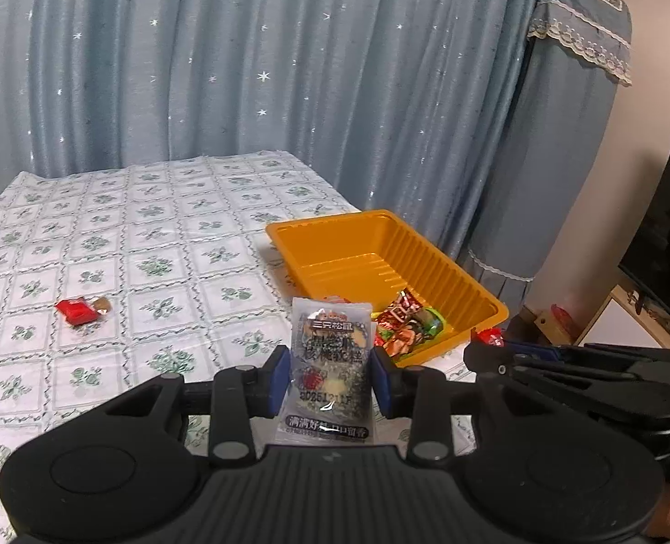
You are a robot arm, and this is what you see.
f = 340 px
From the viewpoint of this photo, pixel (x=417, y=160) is 1.3 metres away.
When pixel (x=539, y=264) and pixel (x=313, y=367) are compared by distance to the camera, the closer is pixel (x=313, y=367).
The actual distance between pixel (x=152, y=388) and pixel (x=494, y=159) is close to 1.5 metres.
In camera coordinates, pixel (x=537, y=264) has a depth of 1.3 metres.
